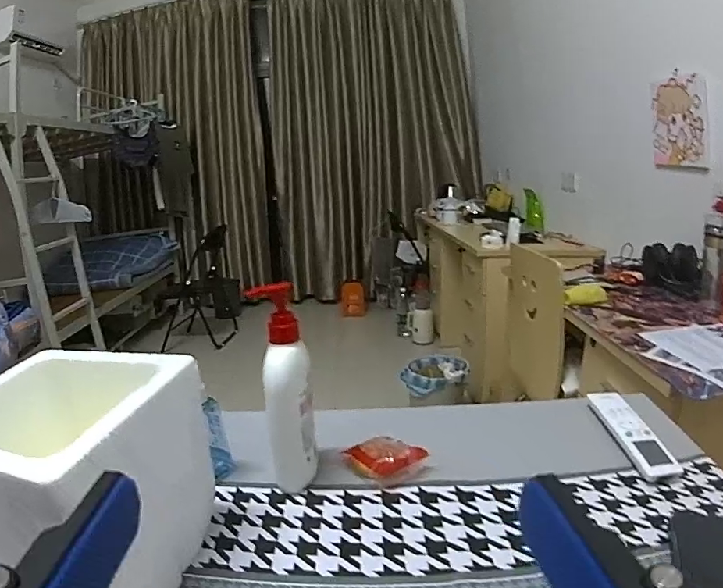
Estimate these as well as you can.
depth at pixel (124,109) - 9.2 ft
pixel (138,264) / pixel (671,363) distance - 10.7 ft
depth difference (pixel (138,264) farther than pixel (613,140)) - 4.8 ft
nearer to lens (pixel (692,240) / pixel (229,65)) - pixel (692,240)
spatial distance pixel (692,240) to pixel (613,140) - 2.0 ft
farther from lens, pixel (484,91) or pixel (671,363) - pixel (484,91)
